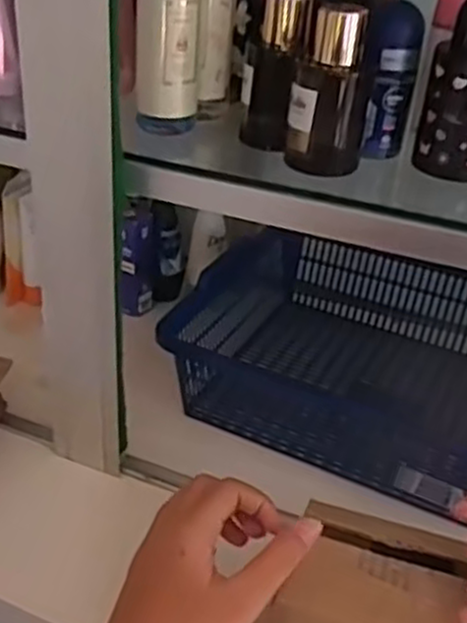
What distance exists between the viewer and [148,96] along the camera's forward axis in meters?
0.492

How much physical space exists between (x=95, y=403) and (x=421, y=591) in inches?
10.21

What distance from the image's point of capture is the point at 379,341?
30.41 inches

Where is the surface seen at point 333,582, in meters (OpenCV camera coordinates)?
(0.055, 0.148, 0.408)

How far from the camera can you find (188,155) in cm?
52.3

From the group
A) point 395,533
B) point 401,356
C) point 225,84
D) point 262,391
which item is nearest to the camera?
point 395,533

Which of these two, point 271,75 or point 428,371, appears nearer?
point 271,75

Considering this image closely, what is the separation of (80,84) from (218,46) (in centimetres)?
12.8

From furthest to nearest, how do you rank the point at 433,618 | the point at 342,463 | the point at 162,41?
the point at 342,463, the point at 162,41, the point at 433,618

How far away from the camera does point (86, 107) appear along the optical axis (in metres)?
0.423

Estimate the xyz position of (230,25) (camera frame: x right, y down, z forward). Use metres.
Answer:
(-0.003, -0.187, 0.508)

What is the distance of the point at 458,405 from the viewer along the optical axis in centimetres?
69.1

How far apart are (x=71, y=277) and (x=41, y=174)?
69 mm

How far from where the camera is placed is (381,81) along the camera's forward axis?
46.5 centimetres

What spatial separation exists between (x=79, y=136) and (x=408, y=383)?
41.8 cm

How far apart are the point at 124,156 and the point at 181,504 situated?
0.709 feet

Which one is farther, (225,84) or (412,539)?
(225,84)

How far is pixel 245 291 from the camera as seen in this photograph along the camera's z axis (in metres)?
0.737

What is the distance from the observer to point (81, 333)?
51.0cm

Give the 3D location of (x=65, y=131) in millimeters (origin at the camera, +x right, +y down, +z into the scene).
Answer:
(-98, -104, 437)

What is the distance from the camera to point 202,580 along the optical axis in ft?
1.249

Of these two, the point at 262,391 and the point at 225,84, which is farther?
the point at 262,391

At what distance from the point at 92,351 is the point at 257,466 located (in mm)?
172
